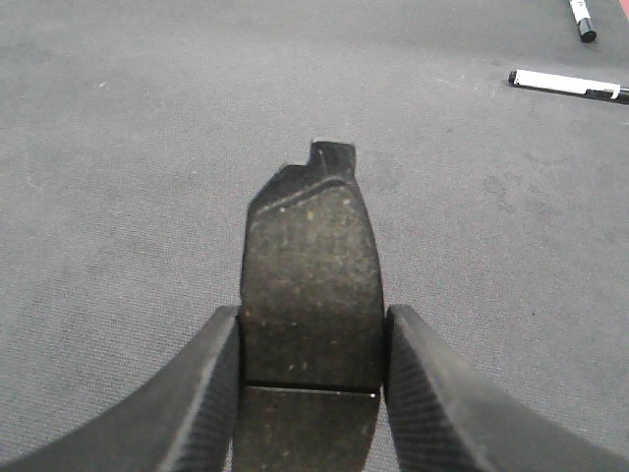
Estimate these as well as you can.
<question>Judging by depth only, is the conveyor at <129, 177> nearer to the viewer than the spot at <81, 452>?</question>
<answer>No</answer>
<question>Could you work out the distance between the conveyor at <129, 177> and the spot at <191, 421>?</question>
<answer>0.385 metres</answer>
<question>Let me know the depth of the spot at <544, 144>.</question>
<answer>0.462 metres</answer>
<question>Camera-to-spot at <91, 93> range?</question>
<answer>0.501 metres</answer>
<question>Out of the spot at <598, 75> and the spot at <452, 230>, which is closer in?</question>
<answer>The spot at <452, 230></answer>
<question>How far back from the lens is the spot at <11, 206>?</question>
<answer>0.389 metres</answer>
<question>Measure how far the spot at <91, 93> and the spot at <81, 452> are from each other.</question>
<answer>0.506 metres</answer>
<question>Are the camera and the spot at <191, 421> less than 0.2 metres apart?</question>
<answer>Yes</answer>
